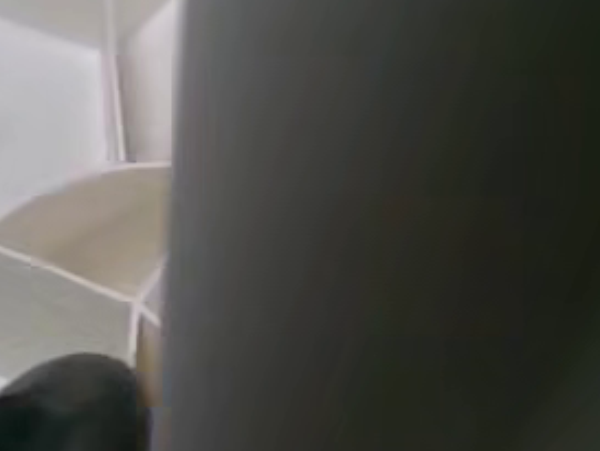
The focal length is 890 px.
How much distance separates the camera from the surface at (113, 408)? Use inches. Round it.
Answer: 3 inches.
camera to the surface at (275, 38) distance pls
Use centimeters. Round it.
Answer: 5 centimeters.
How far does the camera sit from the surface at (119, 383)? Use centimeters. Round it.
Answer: 8 centimeters.
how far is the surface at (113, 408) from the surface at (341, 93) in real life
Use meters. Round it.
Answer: 0.04 meters.
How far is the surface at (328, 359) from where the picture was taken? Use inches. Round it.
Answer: 2 inches.
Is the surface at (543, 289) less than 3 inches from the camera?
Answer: Yes.
